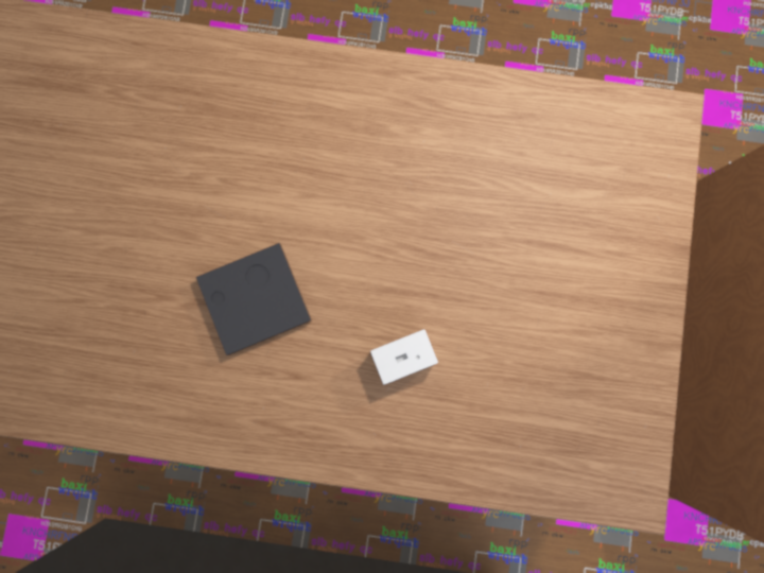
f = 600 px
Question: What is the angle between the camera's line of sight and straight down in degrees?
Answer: 6

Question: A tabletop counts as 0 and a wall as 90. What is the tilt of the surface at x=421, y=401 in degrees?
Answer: 0

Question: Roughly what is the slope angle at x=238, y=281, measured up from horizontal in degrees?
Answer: 0

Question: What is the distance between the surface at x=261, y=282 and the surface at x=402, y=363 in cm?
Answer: 19.9

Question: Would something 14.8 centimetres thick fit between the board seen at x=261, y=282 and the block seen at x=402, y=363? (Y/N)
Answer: N

